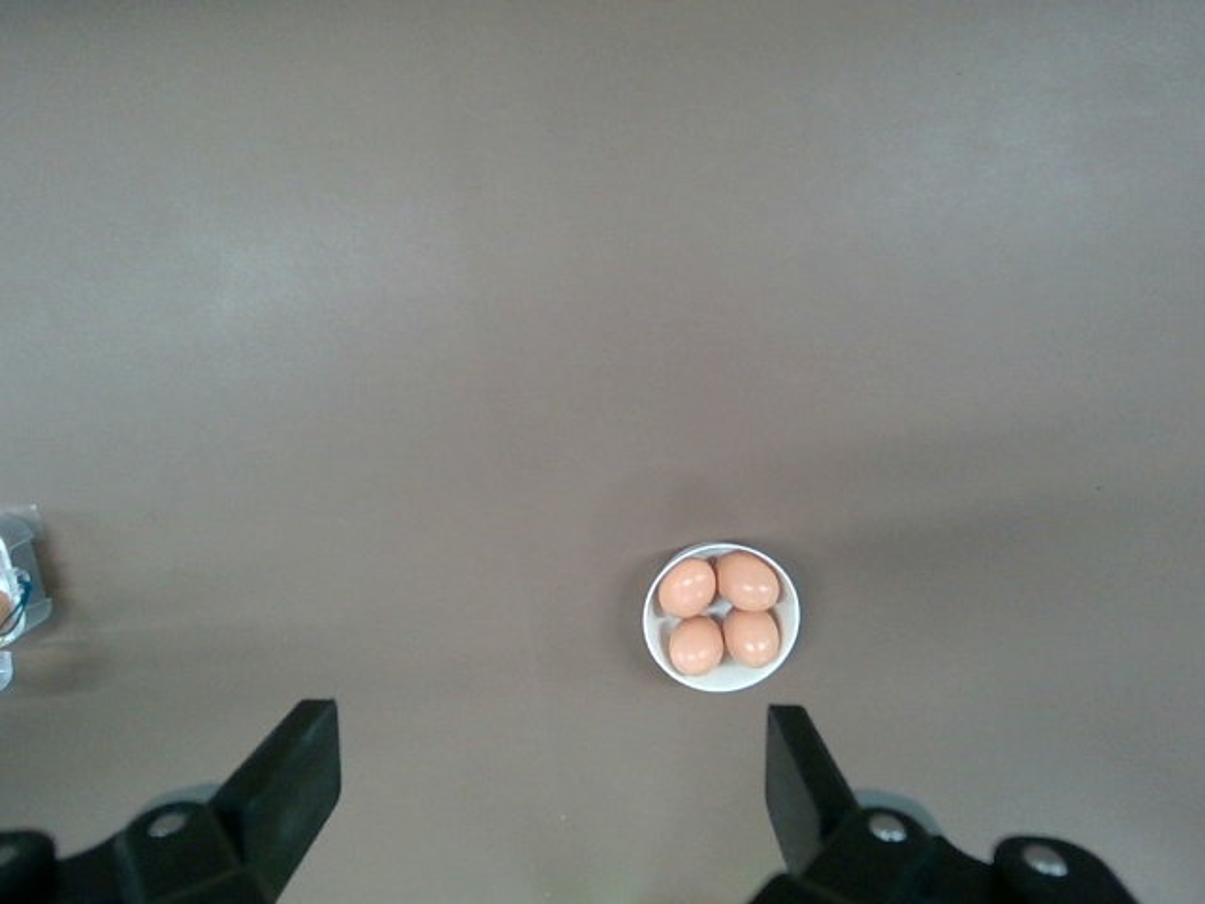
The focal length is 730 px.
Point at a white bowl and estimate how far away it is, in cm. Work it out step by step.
Pixel: (729, 677)
Endpoints: (644, 617), (799, 617)
Span in pixels = 799 - 644 = 155 px
Real span ~ 11.7 cm
Distance = focal length * real span / span in pixels = 730 * 11.7 / 155 = 55.1 cm
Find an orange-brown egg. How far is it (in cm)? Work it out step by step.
Pixel: (750, 631)
Endpoints: (723, 638), (778, 638)
Span in pixels = 778 - 723 = 55 px
Real span ~ 4.1 cm
Distance = focal length * real span / span in pixels = 730 * 4.1 / 55 = 54.4 cm
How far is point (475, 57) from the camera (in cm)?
51.9
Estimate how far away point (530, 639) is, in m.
0.60
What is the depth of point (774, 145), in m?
0.53
